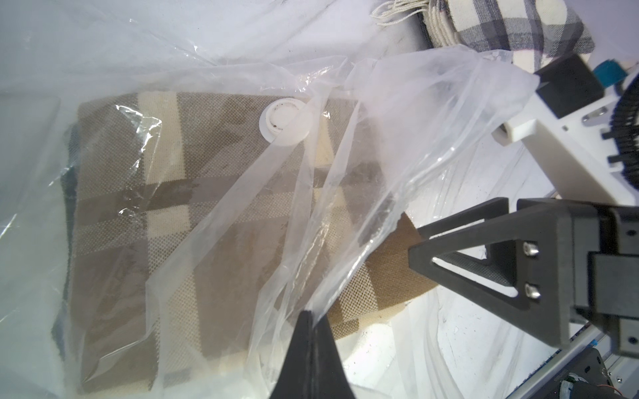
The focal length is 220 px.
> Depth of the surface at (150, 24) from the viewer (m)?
It's about 0.281 m away.
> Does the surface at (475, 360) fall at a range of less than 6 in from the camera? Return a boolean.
False
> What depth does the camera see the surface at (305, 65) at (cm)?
Its depth is about 33.1 cm.
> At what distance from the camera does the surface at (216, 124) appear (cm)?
Looks like 23.4 cm.
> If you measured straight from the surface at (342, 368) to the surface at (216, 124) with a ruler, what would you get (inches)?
About 9.2 in, straight-line.
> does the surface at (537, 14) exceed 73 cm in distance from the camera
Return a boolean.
False
